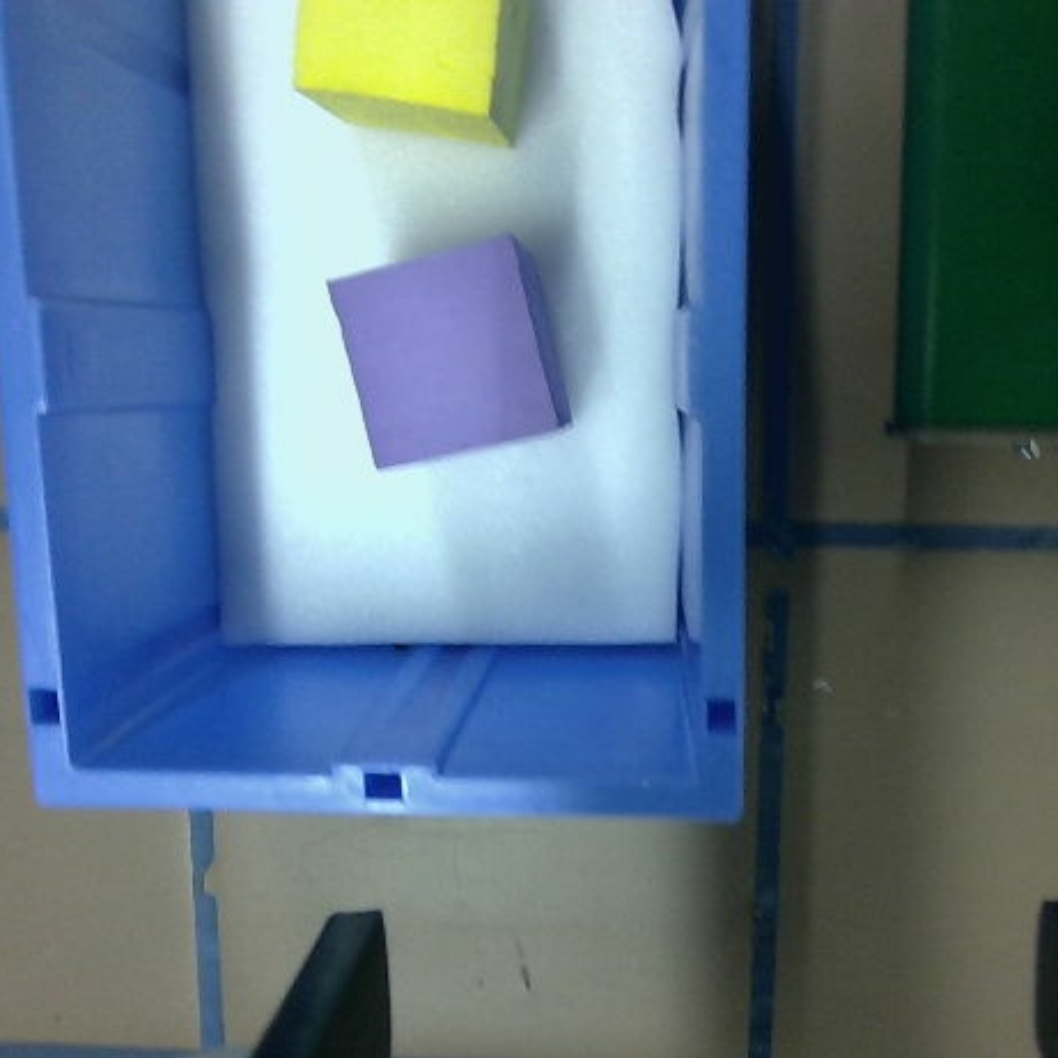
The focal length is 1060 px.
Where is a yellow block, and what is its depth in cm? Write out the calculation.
Pixel: (405, 56)
Edges: (294, 73), (496, 73)
Size in pixels = 496 − 294 = 202 px
True size ≈ 6.0 cm
Distance = focal length × true size / size in pixels = 1060 × 6.0 / 202 = 31.5 cm
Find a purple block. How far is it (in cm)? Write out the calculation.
Pixel: (448, 349)
Edges: (425, 255), (474, 451)
Size in pixels = √((474 − 425)² + (451 − 255)²) = 202 px
True size ≈ 6.1 cm
Distance = focal length × true size / size in pixels = 1060 × 6.1 / 202 = 32.0 cm
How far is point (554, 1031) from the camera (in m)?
0.463
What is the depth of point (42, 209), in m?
0.290
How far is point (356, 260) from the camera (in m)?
0.378
